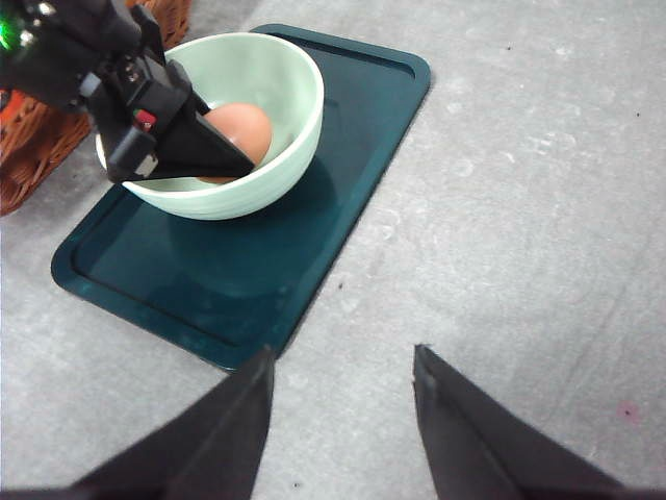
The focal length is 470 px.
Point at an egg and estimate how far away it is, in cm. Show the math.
Pixel: (241, 122)
Endpoints: (223, 105), (269, 147)
Apparent size = √((269 − 223)² + (147 − 105)²) = 62 px
Physical size ≈ 3.7 cm
Distance = focal length × physical size ÷ apparent size = 470 × 3.7 ÷ 62 = 28.0 cm
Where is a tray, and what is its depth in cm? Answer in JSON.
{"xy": [225, 289], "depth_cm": 27.8}
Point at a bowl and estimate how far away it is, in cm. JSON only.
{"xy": [262, 70], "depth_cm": 30.7}
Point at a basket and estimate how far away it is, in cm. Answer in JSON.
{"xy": [31, 122], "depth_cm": 27.2}
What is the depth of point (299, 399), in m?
0.25
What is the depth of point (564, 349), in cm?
24.9
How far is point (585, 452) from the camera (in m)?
0.22
